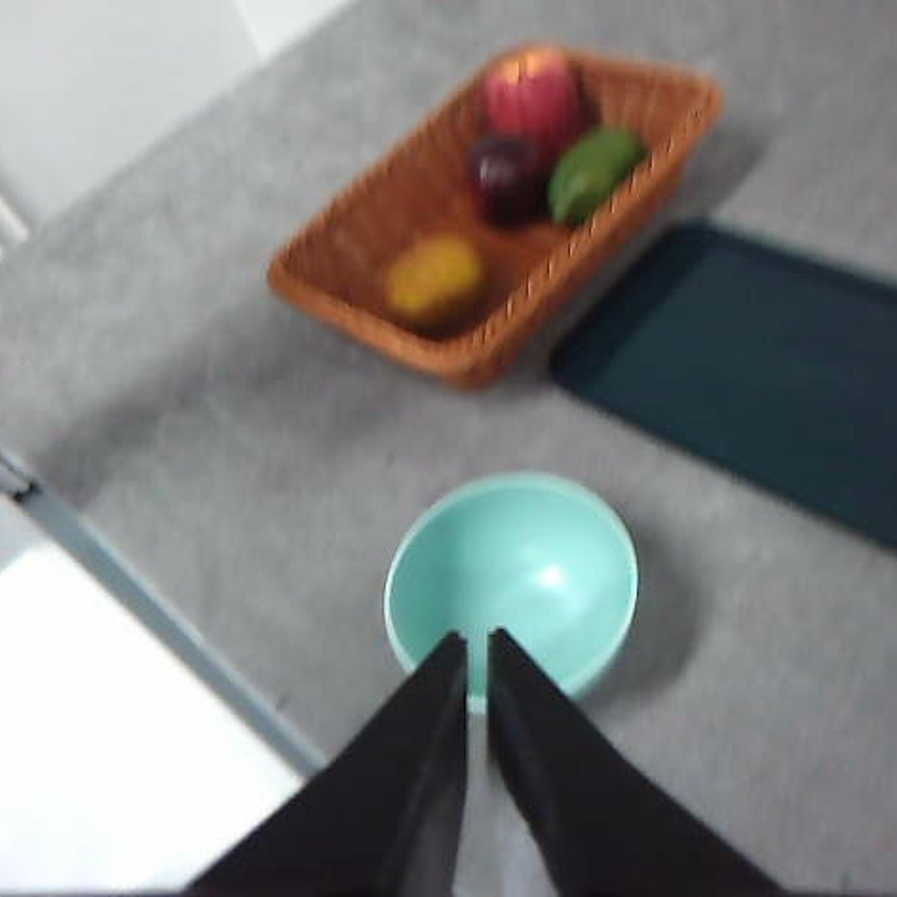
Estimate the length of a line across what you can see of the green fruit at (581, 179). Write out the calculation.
True span ≈ 7.2 cm
Opposite edges: (550, 212), (630, 131)
Span in pixels = √((630 − 550)² + (212 − 131)²) = 114 px
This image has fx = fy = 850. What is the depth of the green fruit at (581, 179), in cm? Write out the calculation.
Depth = focal length × true span ÷ span in pixels = 850 × 7.2 ÷ 114 = 53.7 cm
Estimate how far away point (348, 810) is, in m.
0.077
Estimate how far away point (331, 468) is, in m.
0.532
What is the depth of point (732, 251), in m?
0.550
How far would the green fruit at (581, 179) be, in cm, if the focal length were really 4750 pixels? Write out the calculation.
Depth = focal length × true span ÷ span in pixels = 4750 × 7.2 ÷ 114 = 300.0 cm
